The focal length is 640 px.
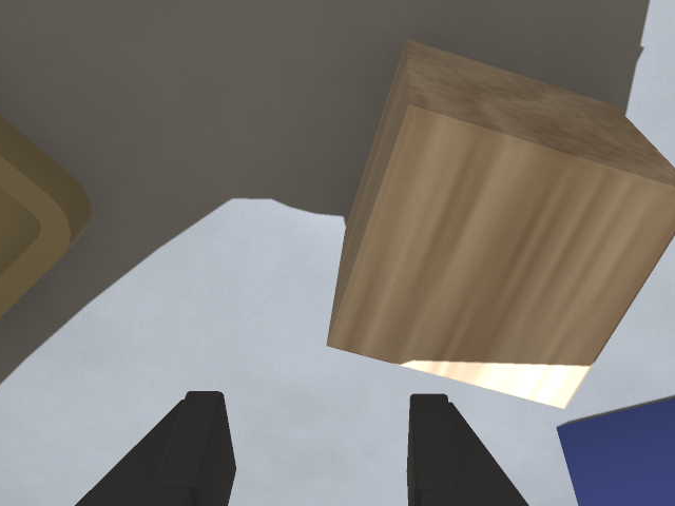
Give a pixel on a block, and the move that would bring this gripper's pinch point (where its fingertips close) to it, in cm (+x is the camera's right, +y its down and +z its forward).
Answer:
(500, 229), offset (3.3, -3.5, 0.8)

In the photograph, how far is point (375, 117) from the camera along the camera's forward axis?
164 millimetres

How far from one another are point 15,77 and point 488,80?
0.120m

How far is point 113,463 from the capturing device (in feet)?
0.789

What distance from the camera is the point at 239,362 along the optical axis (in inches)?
8.28

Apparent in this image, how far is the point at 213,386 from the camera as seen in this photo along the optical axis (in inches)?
8.53

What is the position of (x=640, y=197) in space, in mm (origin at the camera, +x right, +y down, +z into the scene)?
(54, -10, 111)

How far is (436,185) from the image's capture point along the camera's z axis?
0.113m

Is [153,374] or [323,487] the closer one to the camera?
[153,374]

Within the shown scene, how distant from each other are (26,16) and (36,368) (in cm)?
11.7

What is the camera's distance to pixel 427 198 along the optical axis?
4.51 inches

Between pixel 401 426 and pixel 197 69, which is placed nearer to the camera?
pixel 197 69

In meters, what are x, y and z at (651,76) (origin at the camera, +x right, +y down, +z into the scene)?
(0.077, -0.043, 0.153)

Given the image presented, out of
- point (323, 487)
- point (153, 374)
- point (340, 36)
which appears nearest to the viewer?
point (340, 36)

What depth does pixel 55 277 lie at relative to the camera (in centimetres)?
19.9

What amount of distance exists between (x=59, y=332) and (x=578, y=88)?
173mm

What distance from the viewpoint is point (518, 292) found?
0.123m

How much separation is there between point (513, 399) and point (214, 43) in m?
0.143
